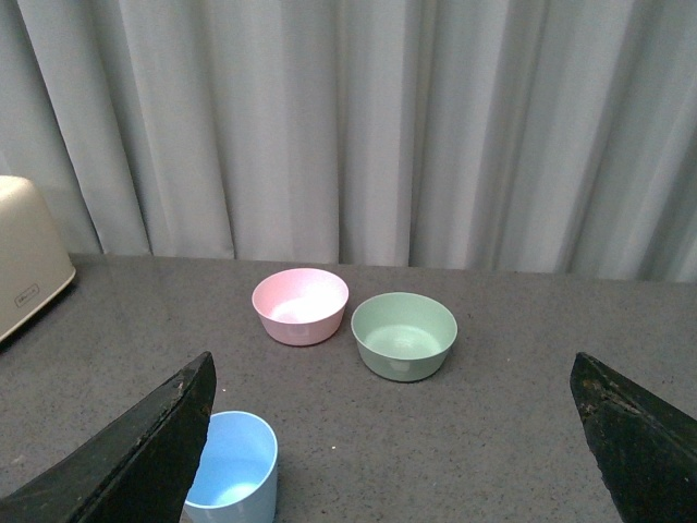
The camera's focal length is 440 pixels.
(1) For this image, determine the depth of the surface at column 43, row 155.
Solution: 62.5 centimetres
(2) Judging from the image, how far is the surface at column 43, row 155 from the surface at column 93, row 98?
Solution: 13.1 centimetres
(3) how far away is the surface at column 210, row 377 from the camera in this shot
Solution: 9.7 centimetres
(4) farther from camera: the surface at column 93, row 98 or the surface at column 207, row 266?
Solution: The surface at column 207, row 266
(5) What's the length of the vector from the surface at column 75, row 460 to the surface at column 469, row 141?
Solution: 61.2 centimetres
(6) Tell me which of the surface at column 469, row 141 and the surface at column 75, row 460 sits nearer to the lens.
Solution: The surface at column 75, row 460
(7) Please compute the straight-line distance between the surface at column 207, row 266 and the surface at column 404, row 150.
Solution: 35.4 centimetres
